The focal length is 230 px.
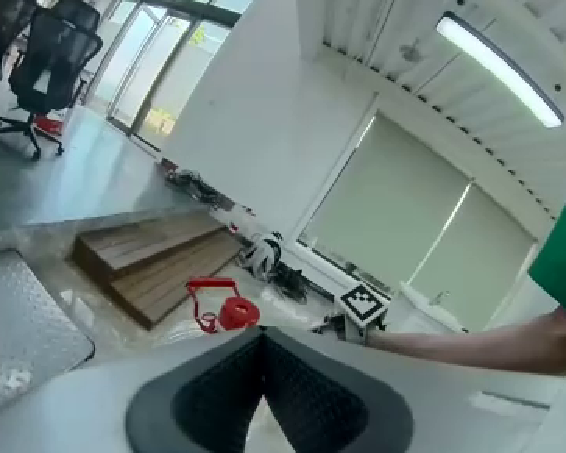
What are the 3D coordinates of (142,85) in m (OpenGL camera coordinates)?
(-2.508, 2.567, -3.424)

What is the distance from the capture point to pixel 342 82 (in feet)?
9.186

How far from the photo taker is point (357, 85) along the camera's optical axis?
2787mm

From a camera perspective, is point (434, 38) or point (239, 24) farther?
point (239, 24)

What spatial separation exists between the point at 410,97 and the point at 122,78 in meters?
4.916

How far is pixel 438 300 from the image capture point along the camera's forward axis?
2.695 meters

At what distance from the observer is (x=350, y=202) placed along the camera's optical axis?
3.200m

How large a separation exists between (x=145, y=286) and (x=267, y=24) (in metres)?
3.643

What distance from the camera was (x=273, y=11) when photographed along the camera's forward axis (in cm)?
268.6

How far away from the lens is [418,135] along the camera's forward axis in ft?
9.350

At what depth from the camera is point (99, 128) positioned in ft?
9.341

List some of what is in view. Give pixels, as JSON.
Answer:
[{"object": "jug", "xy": [217, 311]}]

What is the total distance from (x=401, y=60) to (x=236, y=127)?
2.205m

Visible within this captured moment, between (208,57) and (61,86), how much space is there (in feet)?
9.266

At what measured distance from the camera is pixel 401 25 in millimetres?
1668

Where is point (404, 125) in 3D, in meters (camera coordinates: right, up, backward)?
(1.641, 1.319, -2.843)

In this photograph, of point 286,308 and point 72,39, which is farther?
point 286,308

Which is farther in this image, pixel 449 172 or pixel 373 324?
pixel 449 172
